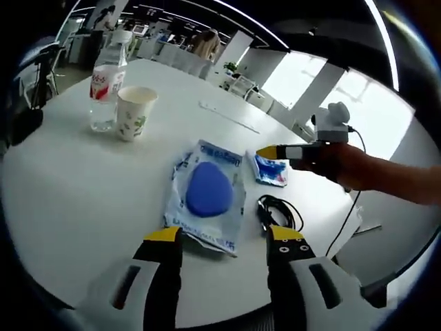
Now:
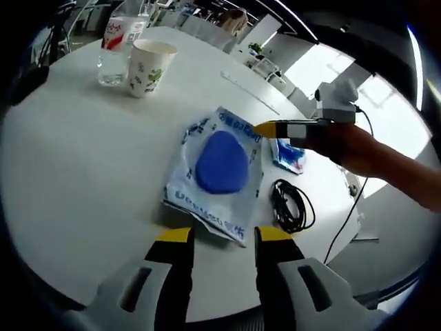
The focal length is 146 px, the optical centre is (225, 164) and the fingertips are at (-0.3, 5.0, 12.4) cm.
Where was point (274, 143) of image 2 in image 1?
[254, 163]
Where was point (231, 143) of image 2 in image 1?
[214, 171]
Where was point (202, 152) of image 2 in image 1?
[189, 184]
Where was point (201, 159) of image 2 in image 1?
[190, 190]
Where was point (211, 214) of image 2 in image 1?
[204, 233]
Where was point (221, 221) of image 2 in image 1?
[213, 238]
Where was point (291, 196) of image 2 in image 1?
[277, 208]
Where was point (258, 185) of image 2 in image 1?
[242, 204]
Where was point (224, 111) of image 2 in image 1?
[205, 143]
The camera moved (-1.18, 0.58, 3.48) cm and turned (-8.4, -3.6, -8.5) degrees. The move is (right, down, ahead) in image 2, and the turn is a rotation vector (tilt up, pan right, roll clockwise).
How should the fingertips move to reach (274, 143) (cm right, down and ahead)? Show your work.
Match in image 1: (254, 163)
Lens distortion: small
With the camera's turn undone = (254, 163) rotated by (8.4, 3.6, 8.5) degrees = (265, 146)
Shift in x = 265 − 274 = -9 px, too small to triangulate
Estimated depth ≈ 30.4 cm
Right of the camera ≈ 10.8 cm
Down from the camera ≈ -4.6 cm
Offset = (right, down, depth) − fingertips = (10.8, -4.6, 30.4) − (-0.3, 5.0, 12.4) = (11.1, -9.6, 18.0) cm
Between the fingers? no
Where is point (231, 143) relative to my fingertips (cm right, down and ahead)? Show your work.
Match in image 1: (214, 171)
Lens distortion: small
With the camera's turn undone = (214, 171) rotated by (8.4, 3.6, 8.5) degrees = (224, 149)
Shift in x = 224 − 231 = -7 px, too small to triangulate
Estimated depth ≈ 22.2 cm
Right of the camera = (x − centre x) × depth / focal length = (231 − 225) × 22.2 / 146 = 0.9 cm
Down from the camera = (y − centre y) × depth / focal length = (143 − 164) × 22.2 / 146 = -3.2 cm
Offset = (right, down, depth) − fingertips = (0.9, -3.2, 22.2) − (-0.3, 5.0, 12.4) = (1.2, -8.2, 9.8) cm
Between the fingers? no
